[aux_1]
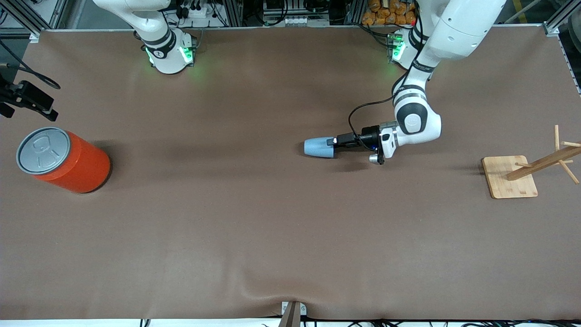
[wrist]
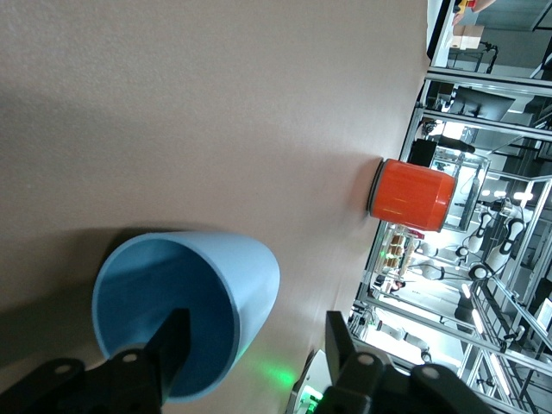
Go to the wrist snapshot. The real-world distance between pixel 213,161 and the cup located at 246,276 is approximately 9.2 centimetres.
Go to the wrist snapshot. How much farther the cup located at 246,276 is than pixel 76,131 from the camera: 3.2 centimetres.
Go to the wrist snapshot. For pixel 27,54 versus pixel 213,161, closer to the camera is pixel 27,54.
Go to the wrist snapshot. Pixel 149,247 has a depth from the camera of 17.9 centimetres.
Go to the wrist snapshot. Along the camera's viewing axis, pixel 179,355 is 14.5 centimetres out.
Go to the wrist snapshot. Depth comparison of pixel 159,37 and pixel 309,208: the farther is pixel 309,208.
